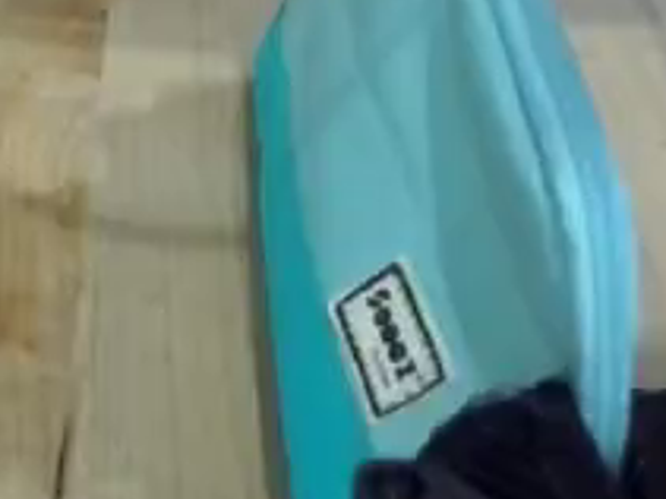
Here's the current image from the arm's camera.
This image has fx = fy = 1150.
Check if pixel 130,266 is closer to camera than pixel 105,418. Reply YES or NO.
NO
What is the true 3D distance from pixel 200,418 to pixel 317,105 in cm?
8.6 cm
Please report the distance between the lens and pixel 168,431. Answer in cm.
26.1 cm
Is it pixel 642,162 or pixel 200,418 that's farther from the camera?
Pixel 642,162
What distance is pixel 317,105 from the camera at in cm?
29.6 cm
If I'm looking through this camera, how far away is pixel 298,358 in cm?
25.8 cm
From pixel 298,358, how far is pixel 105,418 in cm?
4.6 cm
